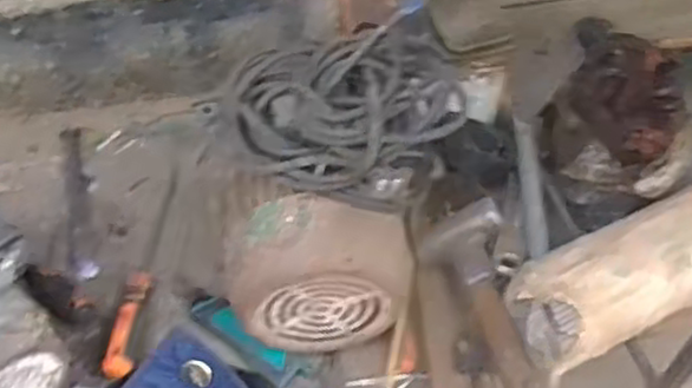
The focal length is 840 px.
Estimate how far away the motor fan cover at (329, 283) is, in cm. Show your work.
Endpoints: (222, 276), (412, 276)
True size ≈ 17.6 cm
Size in the image = 412 - 222 = 190 px
Depth = focal length * true size / size in the image = 840 * 17.6 / 190 = 77.8 cm
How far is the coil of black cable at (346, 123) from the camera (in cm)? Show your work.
Endpoints: (226, 107), (464, 108)
True size ≈ 21.5 cm
Size in the image = sqrt((464 - 226)^2 + (108 - 107)^2) = 238 px
Depth = focal length * true size / size in the image = 840 * 21.5 / 238 = 75.9 cm
